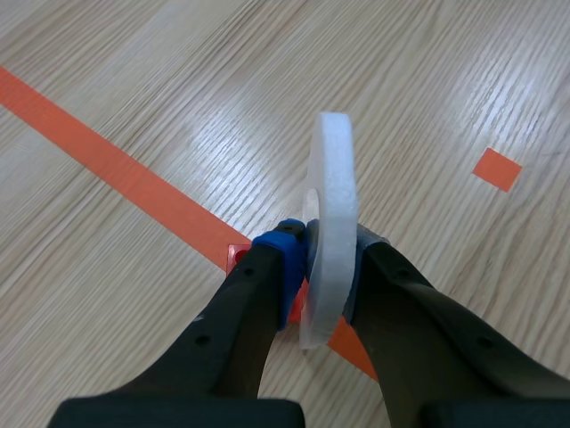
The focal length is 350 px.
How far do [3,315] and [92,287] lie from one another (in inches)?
1.94

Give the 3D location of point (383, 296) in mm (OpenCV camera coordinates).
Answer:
(25, 20, 91)

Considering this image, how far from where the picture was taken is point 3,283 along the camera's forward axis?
193 millimetres

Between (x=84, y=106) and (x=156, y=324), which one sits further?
(x=84, y=106)

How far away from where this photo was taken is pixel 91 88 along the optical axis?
0.786 feet

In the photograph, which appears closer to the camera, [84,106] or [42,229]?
[42,229]

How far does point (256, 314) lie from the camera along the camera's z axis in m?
0.081

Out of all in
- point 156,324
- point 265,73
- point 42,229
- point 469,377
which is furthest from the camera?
point 265,73

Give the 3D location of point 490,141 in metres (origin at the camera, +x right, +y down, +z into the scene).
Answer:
(0.118, -0.046, 0.202)

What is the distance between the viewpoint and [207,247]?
191 millimetres

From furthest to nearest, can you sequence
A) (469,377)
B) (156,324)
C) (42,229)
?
1. (42,229)
2. (156,324)
3. (469,377)

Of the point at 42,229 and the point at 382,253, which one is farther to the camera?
the point at 42,229

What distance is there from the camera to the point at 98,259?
0.194 metres

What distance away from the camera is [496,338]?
65 mm

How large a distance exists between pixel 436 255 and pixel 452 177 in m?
0.047

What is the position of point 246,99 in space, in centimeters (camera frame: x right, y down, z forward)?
(-2.7, -7.8, 22.6)

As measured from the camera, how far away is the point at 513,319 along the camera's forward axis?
0.166 meters

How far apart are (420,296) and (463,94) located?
0.184m

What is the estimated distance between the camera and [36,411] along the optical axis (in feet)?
0.551

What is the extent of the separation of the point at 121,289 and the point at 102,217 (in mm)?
46

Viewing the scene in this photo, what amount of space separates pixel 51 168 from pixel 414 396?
237 millimetres

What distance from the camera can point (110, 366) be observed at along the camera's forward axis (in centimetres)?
17.3

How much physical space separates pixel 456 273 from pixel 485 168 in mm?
65
